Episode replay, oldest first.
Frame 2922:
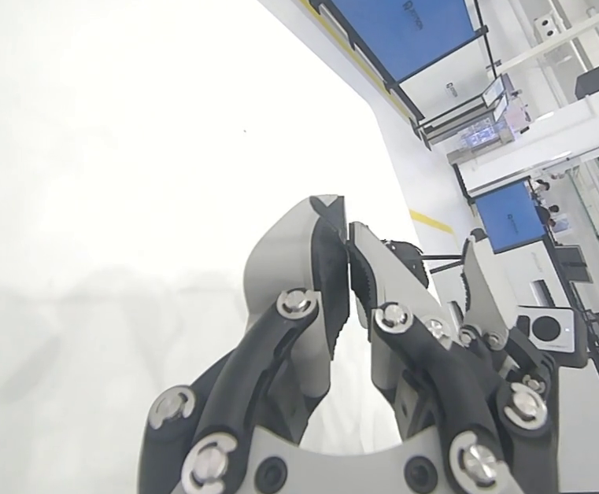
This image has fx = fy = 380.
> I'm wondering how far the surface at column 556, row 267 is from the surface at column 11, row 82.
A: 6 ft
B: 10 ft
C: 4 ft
C
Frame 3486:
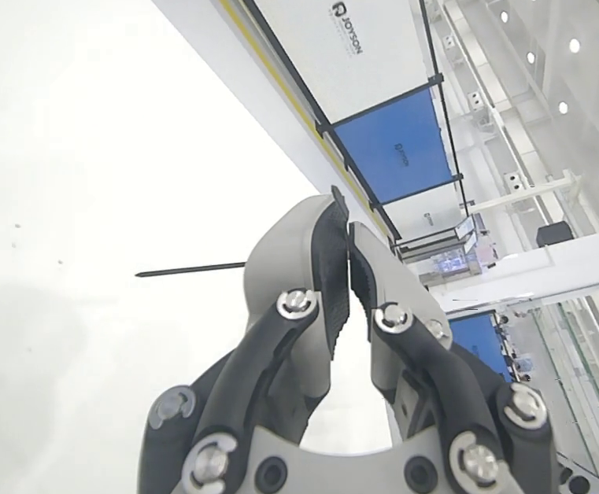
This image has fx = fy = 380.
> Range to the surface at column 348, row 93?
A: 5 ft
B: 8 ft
B
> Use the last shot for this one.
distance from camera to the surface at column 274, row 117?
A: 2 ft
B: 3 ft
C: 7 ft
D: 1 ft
C
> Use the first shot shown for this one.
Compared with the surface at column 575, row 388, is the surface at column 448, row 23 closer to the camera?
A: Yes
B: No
B
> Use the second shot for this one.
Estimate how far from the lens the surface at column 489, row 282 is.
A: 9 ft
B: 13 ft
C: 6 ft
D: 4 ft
B
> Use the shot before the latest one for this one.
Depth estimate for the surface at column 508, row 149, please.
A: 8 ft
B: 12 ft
B
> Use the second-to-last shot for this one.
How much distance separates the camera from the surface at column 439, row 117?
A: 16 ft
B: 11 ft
B
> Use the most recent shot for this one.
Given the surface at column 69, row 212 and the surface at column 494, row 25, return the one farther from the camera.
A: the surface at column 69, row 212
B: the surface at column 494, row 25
B
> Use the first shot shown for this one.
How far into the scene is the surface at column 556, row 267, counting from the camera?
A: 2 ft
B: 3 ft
B
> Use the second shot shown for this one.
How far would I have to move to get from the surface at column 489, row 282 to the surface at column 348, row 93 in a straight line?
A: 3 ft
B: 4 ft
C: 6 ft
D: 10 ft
D
